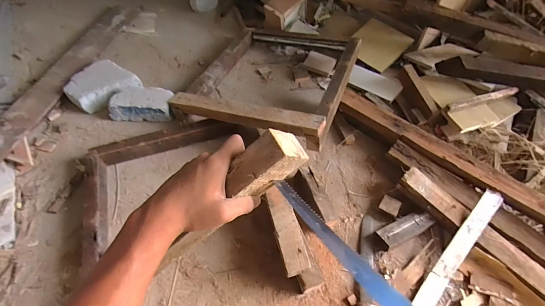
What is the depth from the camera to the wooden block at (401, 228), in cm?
74.4
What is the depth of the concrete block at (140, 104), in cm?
99.3
